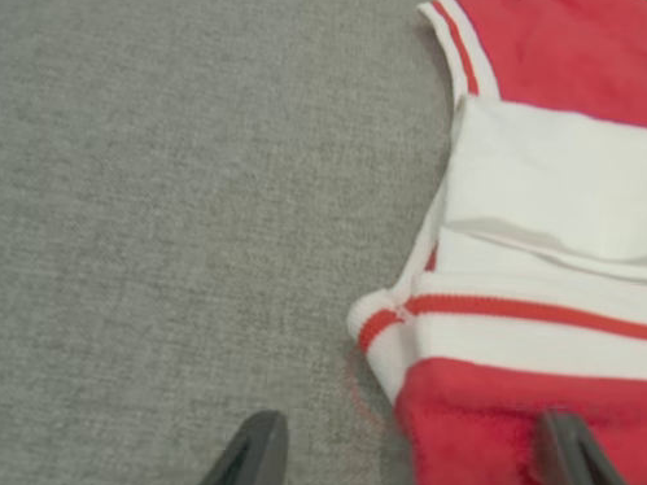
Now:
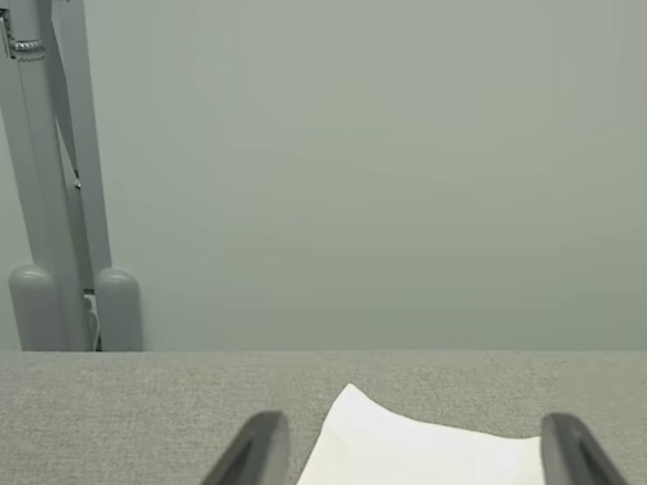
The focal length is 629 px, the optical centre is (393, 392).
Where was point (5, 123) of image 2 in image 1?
out of view
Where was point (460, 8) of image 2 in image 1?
out of view
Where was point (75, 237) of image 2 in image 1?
out of view
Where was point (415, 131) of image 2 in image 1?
out of view
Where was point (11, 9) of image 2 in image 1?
out of view
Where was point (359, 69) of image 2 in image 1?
out of view
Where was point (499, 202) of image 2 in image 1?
out of view
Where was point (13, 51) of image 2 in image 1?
out of view
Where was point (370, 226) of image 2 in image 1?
out of view
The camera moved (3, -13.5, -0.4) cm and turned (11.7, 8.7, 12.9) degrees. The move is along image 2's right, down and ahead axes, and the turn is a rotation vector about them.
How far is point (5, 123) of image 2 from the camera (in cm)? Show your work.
Same point in image 1: out of view, so can't triangulate
Estimated depth ~ 44.0 cm
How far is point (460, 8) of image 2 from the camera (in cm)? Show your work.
Same point in image 1: out of view, so can't triangulate
Estimated depth ~ 46.7 cm
